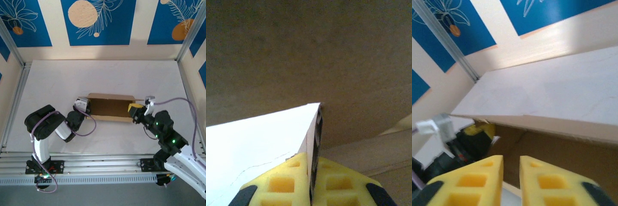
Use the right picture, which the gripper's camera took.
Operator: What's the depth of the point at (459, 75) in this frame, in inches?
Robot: 36.6
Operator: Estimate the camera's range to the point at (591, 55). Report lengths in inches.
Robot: 22.2
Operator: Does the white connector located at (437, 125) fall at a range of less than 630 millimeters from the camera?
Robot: Yes.
